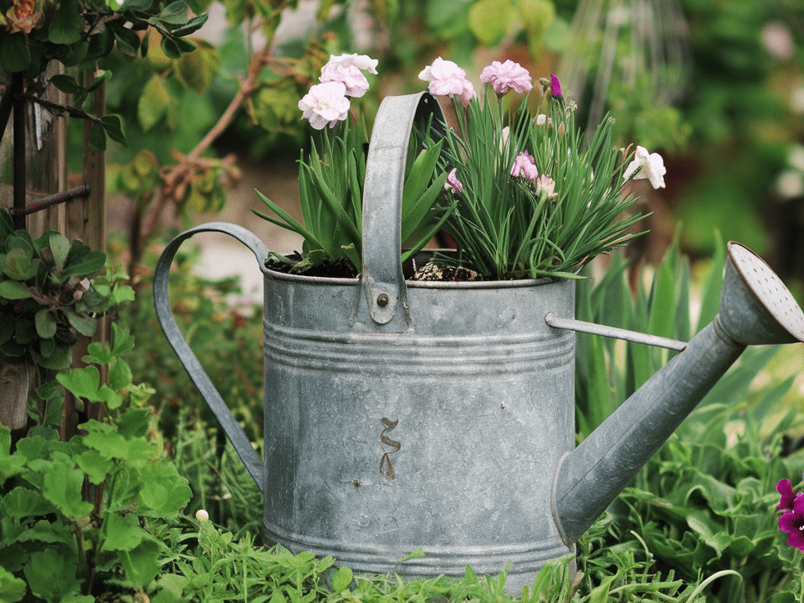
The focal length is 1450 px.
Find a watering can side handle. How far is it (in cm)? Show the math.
Location: (189, 354)
Endpoints: (185, 231), (262, 493)
Span in the image = sqrt((262 - 185)^2 + (493 - 231)^2) = 273 px
Actual span: about 20.1 cm
Distance from the camera = focal length * actual span / span in the image = 1450 * 20.1 / 273 = 106.8 cm
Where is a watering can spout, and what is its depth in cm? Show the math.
Location: (674, 392)
Endpoints: (556, 523), (779, 279)
Span in the image = sqrt((779 - 556)^2 + (523 - 279)^2) = 331 px
Actual span: about 21.9 cm
Distance from the camera = focal length * actual span / span in the image = 1450 * 21.9 / 331 = 95.9 cm
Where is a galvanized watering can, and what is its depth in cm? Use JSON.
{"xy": [450, 400], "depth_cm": 97.0}
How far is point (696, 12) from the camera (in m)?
2.497
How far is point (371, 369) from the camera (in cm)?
96.8
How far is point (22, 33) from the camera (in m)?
0.940
